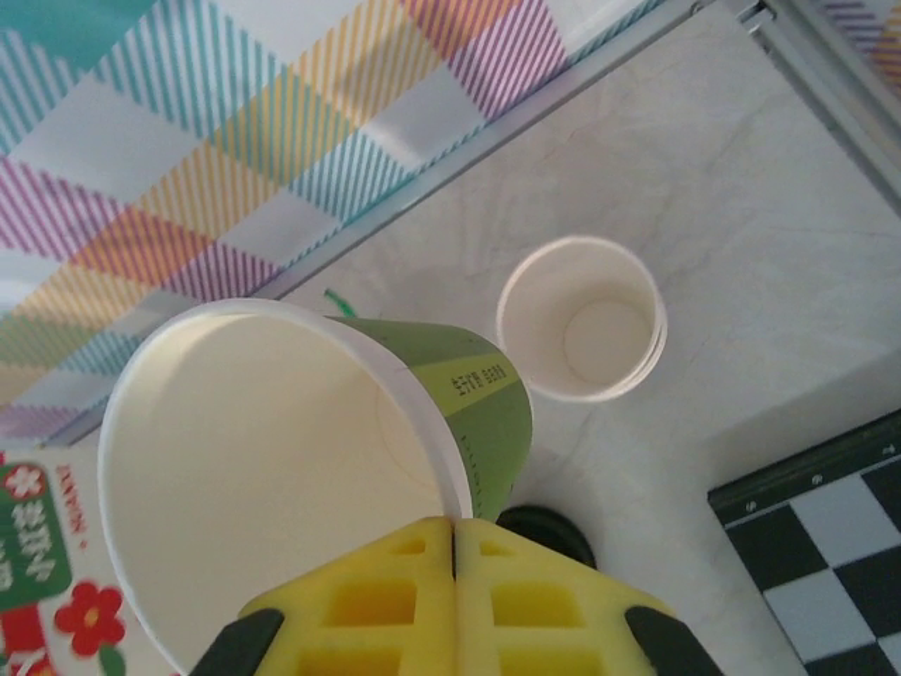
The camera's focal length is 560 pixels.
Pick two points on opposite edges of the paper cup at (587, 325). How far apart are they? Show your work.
Real size ≈ 9.0 cm
Endpoints: (534, 254), (633, 387)
Size in pixels = √((633 - 534)² + (387 - 254)²) = 166 px
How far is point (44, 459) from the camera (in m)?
0.38
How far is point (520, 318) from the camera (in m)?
0.33
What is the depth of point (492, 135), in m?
0.51
